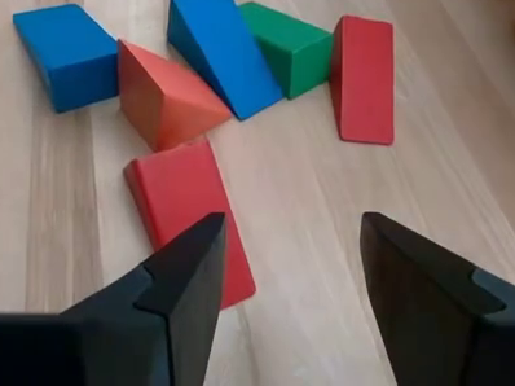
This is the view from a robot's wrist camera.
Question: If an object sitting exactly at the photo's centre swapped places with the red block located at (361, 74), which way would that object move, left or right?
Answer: Right

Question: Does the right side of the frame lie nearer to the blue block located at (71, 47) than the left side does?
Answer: No

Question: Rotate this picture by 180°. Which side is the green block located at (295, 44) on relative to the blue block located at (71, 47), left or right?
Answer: Left

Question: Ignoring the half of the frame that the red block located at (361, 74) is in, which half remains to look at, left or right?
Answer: Left

